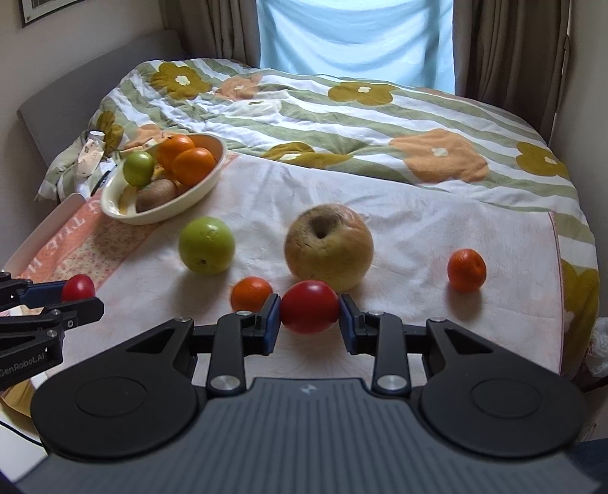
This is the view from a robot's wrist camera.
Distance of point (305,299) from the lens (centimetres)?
13.0 cm
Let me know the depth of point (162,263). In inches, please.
10.9 in
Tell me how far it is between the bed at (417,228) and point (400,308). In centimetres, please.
9.8 cm
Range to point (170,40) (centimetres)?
129.1 cm
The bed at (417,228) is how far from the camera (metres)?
0.283 m
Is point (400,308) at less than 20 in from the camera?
yes
